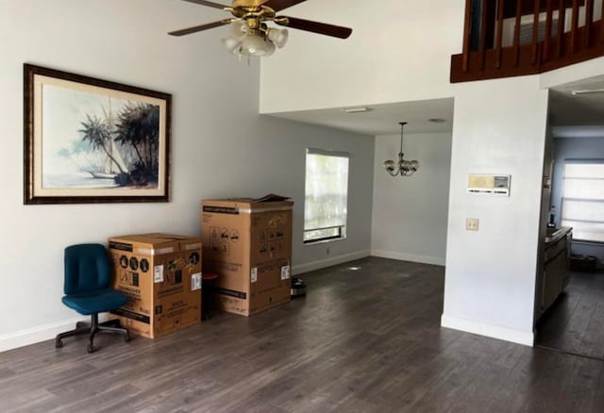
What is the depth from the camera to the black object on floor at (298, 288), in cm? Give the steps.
Edges: (297, 277), (297, 297)
True size across the view ≈ 24.9 cm
Size in pixels = 297 - 277 = 20 px
Focal length ≈ 440 px
Distance = focal length * true size / size in pixels = 440 * 24.9 / 20 = 547.8 cm
